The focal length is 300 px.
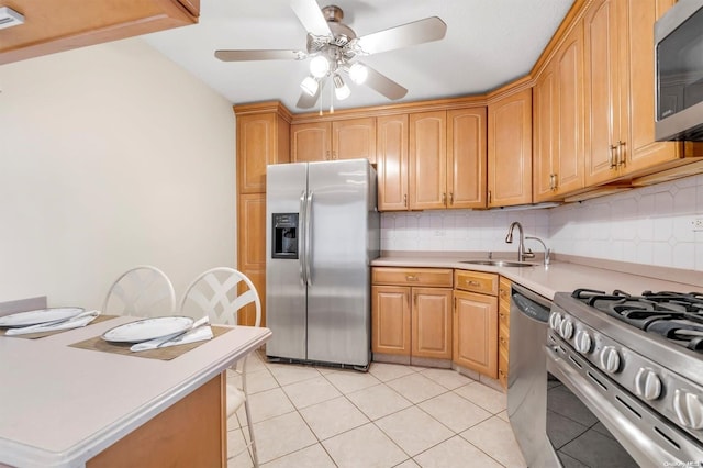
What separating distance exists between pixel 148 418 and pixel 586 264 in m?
2.54

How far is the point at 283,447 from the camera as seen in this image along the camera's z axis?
62.9 inches

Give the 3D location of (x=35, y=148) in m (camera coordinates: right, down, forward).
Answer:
(-1.47, -0.40, 1.40)

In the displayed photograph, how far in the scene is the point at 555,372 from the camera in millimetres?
1112

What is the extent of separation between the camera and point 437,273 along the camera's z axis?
2.52 m

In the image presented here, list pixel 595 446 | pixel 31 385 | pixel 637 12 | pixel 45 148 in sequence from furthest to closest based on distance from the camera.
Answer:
pixel 45 148
pixel 637 12
pixel 595 446
pixel 31 385

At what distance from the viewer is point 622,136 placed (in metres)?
1.30

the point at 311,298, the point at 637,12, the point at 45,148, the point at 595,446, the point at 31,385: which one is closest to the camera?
the point at 31,385

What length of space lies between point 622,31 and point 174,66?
8.75 ft

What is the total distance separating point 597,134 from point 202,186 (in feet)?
8.75

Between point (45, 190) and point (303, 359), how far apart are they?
2.02 metres

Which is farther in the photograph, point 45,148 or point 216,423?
point 45,148

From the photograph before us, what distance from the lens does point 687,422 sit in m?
0.56

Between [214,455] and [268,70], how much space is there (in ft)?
7.90

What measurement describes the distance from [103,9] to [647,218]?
2359 mm

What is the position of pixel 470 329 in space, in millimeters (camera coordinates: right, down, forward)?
(922, 735, 2338)

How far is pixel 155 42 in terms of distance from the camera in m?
2.00

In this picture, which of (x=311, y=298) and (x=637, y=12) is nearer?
(x=637, y=12)

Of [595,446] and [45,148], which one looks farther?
[45,148]

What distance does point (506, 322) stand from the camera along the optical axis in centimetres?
200

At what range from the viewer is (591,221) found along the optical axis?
2.08 m

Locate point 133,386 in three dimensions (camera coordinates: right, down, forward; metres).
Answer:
(-0.47, 0.33, 0.66)

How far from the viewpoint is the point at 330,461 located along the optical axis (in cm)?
150
